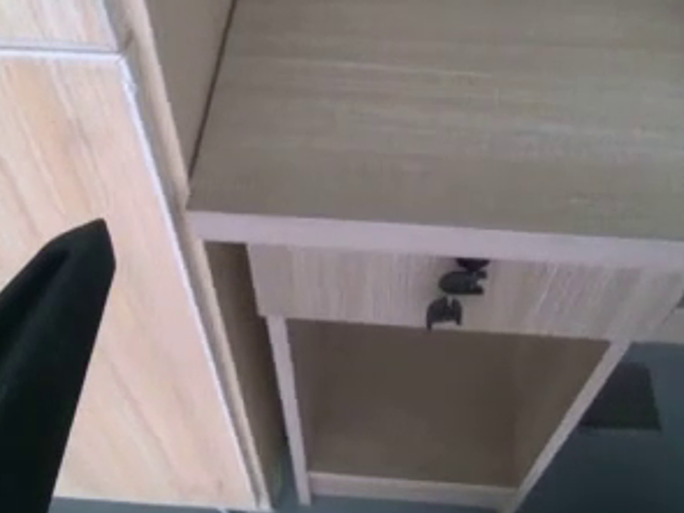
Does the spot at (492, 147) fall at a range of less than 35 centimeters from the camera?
no
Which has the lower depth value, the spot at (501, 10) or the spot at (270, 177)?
spot at (270, 177)
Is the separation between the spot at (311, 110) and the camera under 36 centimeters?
no
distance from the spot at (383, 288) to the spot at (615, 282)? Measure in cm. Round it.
15
